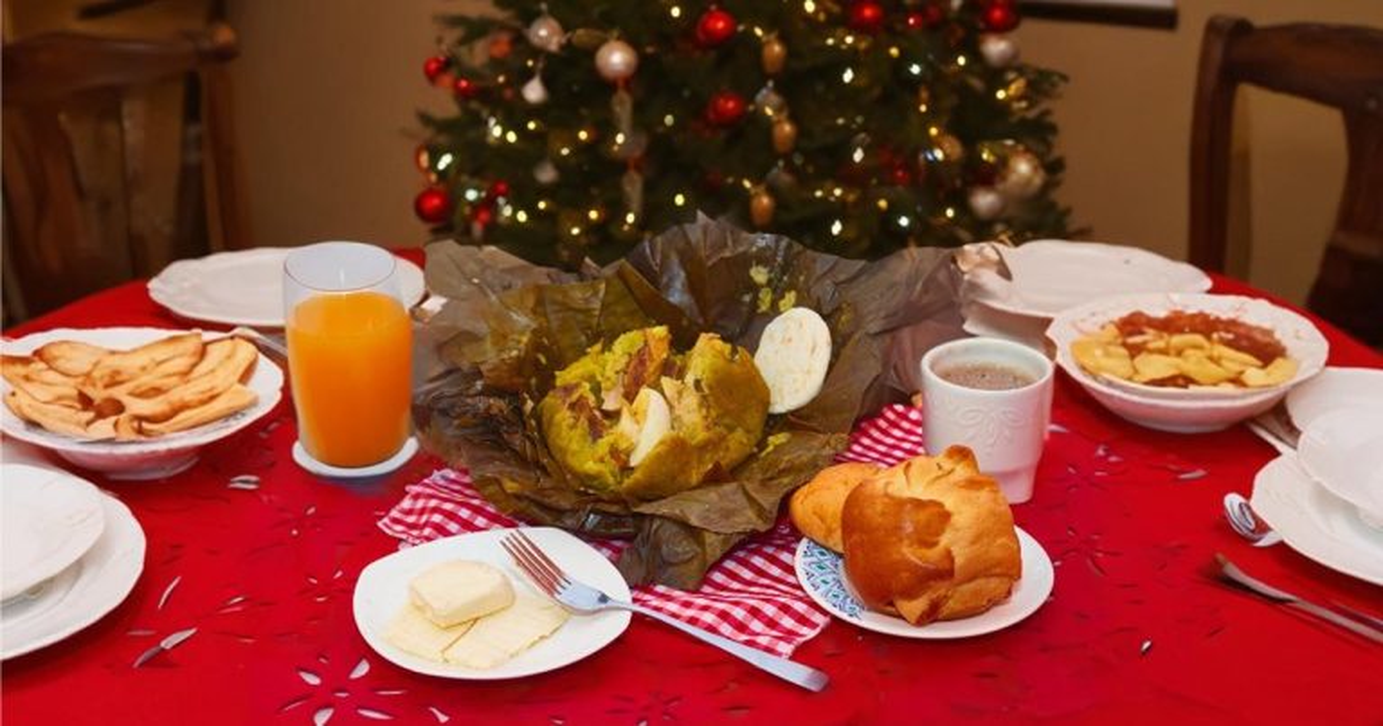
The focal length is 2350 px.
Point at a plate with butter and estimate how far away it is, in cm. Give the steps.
Pixel: (483, 608)
Edge pixels: (357, 608), (627, 615)
Size in the image = √((627 - 357)² + (615 - 608)²) = 270 px
Real size ≈ 14.5 cm
Depth = focal length × real size / size in the image = 2350 × 14.5 / 270 = 126.2 cm
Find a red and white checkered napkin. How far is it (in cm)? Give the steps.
Pixel: (726, 589)
Edge pixels: (380, 525), (921, 449)
Size in the image = √((921 - 380)² + (525 - 449)²) = 546 px
Real size ≈ 31.3 cm
Depth = focal length × real size / size in the image = 2350 × 31.3 / 546 = 134.7 cm
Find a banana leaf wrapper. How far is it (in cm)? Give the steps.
Pixel: (690, 299)
Edge pixels: (415, 408), (960, 332)
Size in the image = √((960 - 415)² + (408 - 332)²) = 550 px
Real size ≈ 34.6 cm
Depth = focal length × real size / size in the image = 2350 × 34.6 / 550 = 147.8 cm
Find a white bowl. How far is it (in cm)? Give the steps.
Pixel: (1187, 400)
Edge pixels: (1057, 361), (1324, 364)
Size in the image = √((1324 - 1057)² + (364 - 361)²) = 267 px
Real size ≈ 17.0 cm
Depth = focal length × real size / size in the image = 2350 × 17.0 / 267 = 149.6 cm
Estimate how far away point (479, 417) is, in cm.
142.8
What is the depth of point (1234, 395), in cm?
147.2
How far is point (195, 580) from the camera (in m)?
1.328
